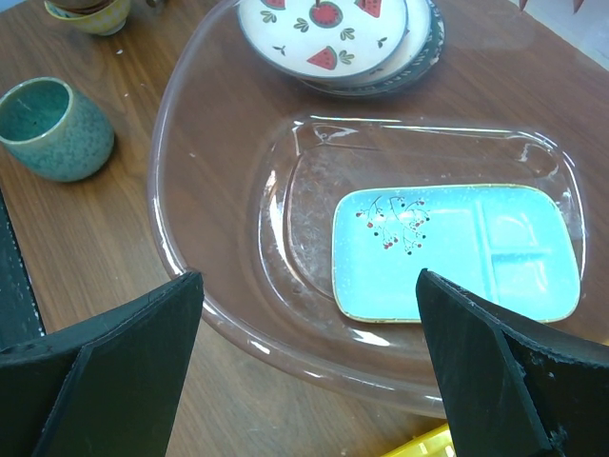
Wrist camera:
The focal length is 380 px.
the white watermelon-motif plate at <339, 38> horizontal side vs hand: Right
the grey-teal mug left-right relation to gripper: Left
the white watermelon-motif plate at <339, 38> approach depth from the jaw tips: 15.4 inches
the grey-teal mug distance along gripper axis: 9.8 inches
